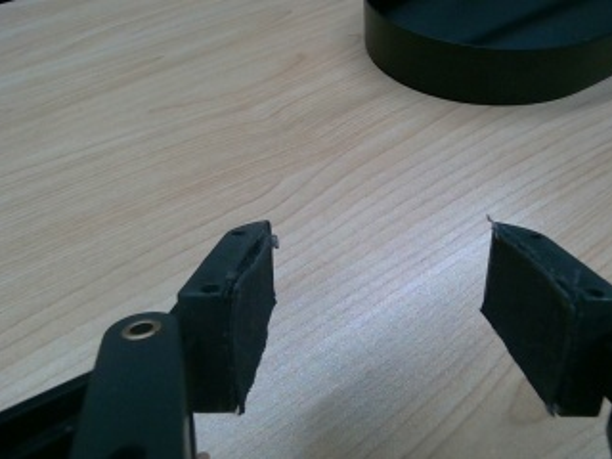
i need the depth for the spot at 553,88
Answer:
7.9 inches
Which has the lower depth value, the spot at 551,333 or the spot at 461,87?
Answer:
the spot at 551,333
What's the range from the camera to the spot at 590,375?
Answer:
2.7 inches
